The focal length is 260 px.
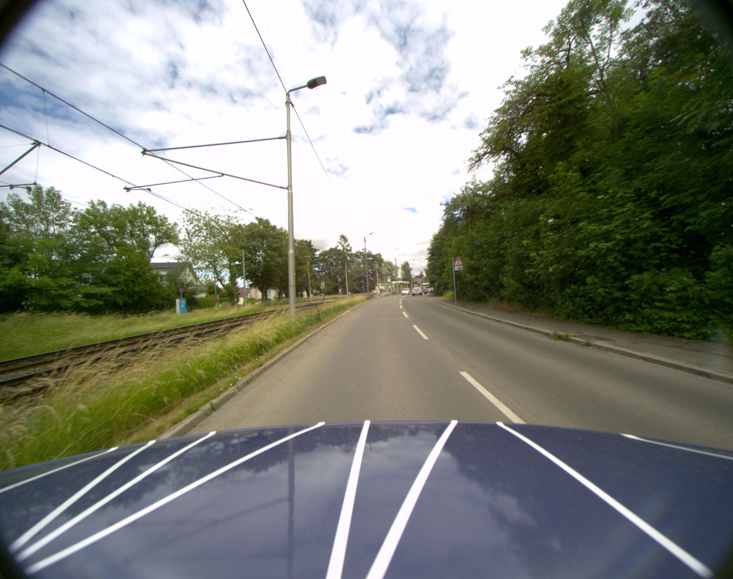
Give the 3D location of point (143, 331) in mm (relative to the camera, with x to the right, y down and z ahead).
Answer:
(-13480, 2333, 15445)

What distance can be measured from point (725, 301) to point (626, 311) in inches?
72.2

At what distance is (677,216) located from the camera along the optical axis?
6150mm

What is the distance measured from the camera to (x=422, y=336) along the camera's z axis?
8623 millimetres

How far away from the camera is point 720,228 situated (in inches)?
208

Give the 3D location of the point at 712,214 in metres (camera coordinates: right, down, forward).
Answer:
(7.12, -1.62, 5.32)

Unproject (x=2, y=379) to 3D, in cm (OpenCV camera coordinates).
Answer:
(-991, 236, 697)

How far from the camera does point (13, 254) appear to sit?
923 inches

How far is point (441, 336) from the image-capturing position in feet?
28.0

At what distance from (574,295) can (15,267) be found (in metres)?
44.6

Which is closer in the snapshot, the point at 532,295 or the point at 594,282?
the point at 594,282

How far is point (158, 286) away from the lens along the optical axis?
1299 inches

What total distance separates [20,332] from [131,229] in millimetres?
35470

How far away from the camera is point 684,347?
18.5ft

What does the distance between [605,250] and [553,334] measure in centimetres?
269

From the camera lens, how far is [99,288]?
27.0 metres

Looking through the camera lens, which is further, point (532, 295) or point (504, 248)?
point (504, 248)

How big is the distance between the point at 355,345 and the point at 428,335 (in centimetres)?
267

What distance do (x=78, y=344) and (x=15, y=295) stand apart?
76.2ft

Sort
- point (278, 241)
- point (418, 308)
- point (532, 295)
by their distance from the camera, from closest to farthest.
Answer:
point (532, 295) → point (418, 308) → point (278, 241)

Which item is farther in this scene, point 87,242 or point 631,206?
point 87,242

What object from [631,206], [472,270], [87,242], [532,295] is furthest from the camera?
[87,242]

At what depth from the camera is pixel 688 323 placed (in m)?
5.81
